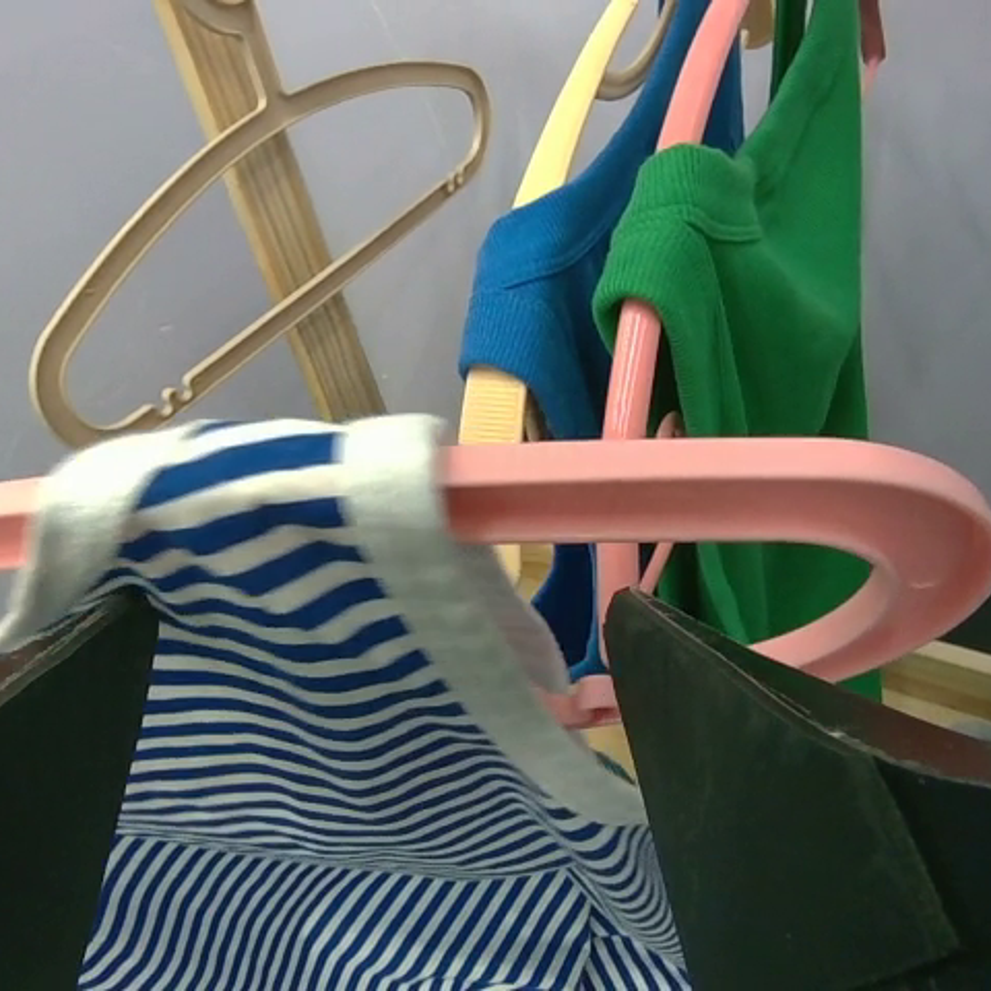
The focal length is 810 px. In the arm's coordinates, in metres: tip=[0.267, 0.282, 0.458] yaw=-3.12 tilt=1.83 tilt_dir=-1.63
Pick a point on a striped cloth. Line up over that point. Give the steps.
Striped cloth: pixel (362, 810)
Going straight down, the gripper lands at: (446, 774)
Offset right in the picture: about -0.023 m
Offset up in the picture: about 0.002 m
Picture right, in the arm's axes = (cos(yaw), sin(yaw)) = (cos(-3.12), sin(-3.12)) = (-1.000, -0.022)
Picture up, in the arm's axes = (-sin(yaw), cos(yaw)) = (0.022, -1.000)
Move = offset right * picture right + offset up * picture up = -0.023 * (-1.000, -0.022) + 0.002 * (0.022, -1.000) = (0.023, -0.001) m
Target = tip + move = (0.267, 0.282) + (0.023, -0.001) = (0.290, 0.281) m
Length of the move = sqrt(0.023^2 + (-0.001)^2) = 0.023 m
Lined up before the move (within 0.02 m)? 0.023 >= 0.02, so no
